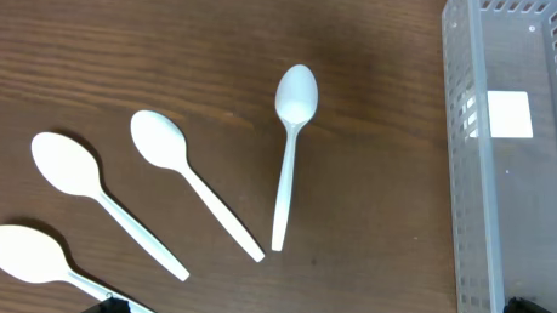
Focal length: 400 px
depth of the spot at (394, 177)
roughly 336mm
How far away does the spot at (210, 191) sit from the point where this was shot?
roughly 337mm
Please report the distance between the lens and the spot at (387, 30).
roughly 375mm
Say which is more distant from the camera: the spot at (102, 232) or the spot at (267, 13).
the spot at (267, 13)
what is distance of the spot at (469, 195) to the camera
roughly 285mm
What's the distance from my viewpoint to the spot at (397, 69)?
roughly 364mm
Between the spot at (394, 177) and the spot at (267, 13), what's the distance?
roughly 195mm
